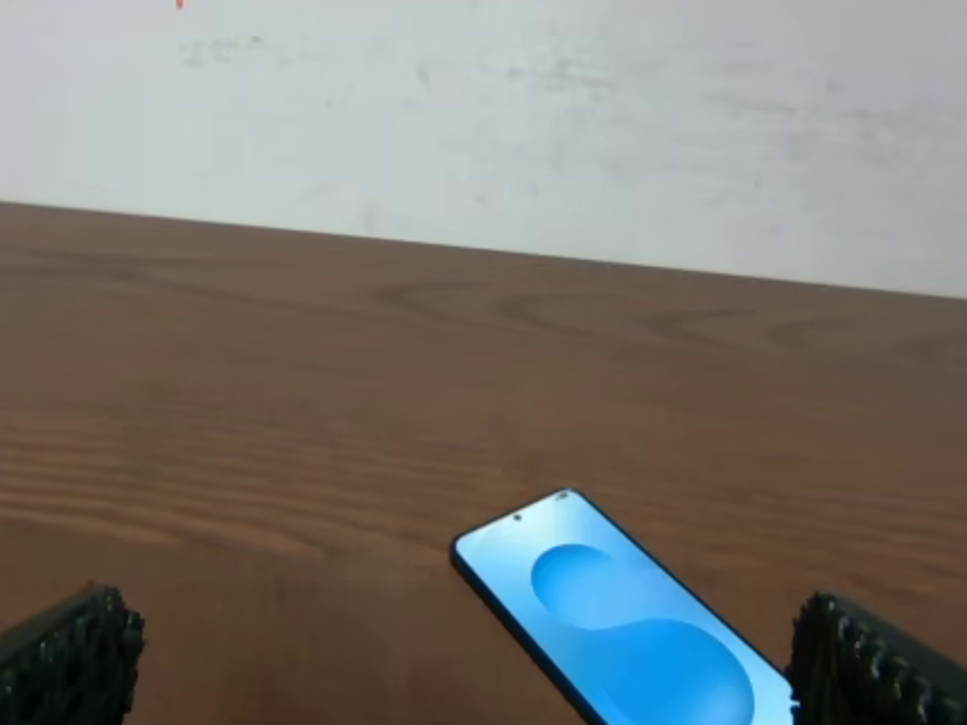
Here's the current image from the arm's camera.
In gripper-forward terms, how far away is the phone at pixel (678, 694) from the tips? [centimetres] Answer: 11.8 centimetres along the approach axis.
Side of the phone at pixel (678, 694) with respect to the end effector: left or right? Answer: I'd say right.
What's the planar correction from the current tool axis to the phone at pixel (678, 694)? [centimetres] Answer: It's 7.7 centimetres right and 15.2 centimetres down.
